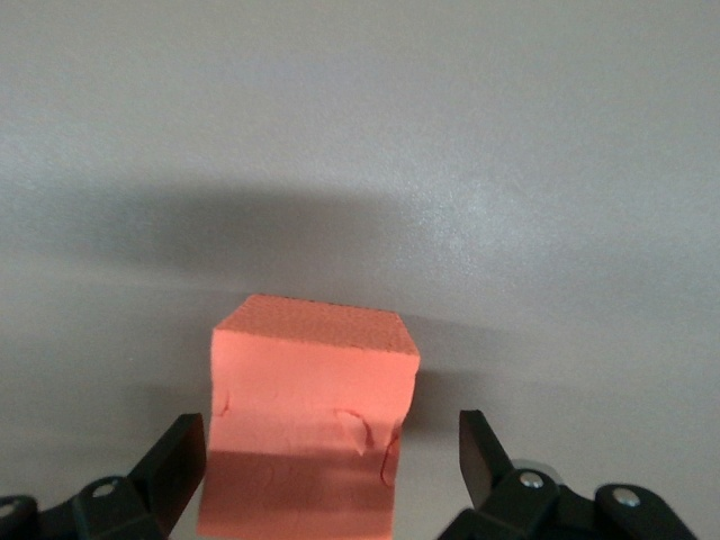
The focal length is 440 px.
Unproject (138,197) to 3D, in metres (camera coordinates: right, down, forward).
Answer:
(-0.083, -0.027, 0.160)

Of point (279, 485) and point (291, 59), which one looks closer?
point (279, 485)

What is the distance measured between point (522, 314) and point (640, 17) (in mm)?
120

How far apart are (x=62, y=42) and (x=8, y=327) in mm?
107

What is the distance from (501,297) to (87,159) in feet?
0.54

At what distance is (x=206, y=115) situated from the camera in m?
0.16

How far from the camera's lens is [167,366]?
0.549 ft

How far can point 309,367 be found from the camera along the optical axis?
0.413ft

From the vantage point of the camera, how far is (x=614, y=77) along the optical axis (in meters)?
0.16

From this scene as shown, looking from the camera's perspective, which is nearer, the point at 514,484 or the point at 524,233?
the point at 514,484

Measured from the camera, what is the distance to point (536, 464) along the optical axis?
0.18 metres

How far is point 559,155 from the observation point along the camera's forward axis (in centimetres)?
16.5

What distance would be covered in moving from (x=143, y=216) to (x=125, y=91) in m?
0.04

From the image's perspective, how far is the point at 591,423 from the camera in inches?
7.00

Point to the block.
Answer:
(306, 428)

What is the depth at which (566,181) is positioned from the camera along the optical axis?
0.546ft

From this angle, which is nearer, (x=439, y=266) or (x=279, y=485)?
(x=279, y=485)

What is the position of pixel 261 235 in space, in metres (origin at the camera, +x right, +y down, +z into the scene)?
(-0.038, -0.014, 0.164)
